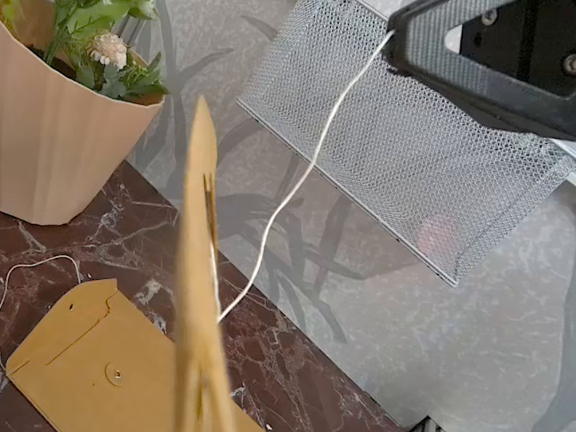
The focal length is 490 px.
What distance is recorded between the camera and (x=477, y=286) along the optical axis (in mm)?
730

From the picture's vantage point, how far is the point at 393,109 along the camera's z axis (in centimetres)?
65.1

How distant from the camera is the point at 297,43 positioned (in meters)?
0.633

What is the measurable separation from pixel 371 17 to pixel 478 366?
0.465 meters

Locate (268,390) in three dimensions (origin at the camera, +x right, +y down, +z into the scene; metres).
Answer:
(-0.029, 0.190, 0.587)

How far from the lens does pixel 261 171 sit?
2.588 feet

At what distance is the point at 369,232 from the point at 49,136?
476mm

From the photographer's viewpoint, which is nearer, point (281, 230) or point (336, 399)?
point (336, 399)

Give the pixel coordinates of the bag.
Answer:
(199, 291)

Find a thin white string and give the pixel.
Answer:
(308,170)

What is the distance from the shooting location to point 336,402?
663 mm

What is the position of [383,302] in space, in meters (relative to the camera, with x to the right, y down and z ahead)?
(0.130, 0.118, 0.771)

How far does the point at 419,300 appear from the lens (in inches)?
29.74

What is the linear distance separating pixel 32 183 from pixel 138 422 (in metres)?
0.251

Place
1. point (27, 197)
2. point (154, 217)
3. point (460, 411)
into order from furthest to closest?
point (460, 411)
point (154, 217)
point (27, 197)

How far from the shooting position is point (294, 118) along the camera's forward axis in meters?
0.645

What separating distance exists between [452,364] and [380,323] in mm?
104

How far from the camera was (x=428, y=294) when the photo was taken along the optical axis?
750 millimetres

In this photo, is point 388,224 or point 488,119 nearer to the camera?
point 488,119
